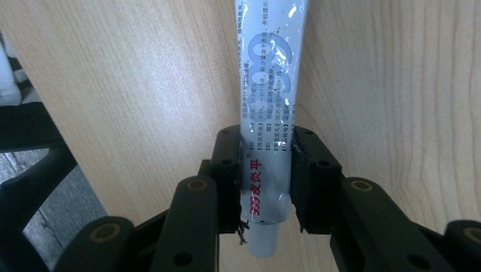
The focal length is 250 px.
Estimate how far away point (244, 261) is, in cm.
16.6
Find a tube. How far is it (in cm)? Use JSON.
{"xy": [271, 19], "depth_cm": 7.5}
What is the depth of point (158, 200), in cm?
15.0
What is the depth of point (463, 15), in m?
0.117
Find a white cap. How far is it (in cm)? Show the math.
Position in the image: (262, 240)
Edge pixels: (249, 239), (277, 240)
Span in pixels = √((277 - 249)² + (240 - 239)²) = 28 px
True span ≈ 1.1 cm
Distance = focal length × true span / span in pixels = 250 × 1.1 / 28 = 9.8 cm
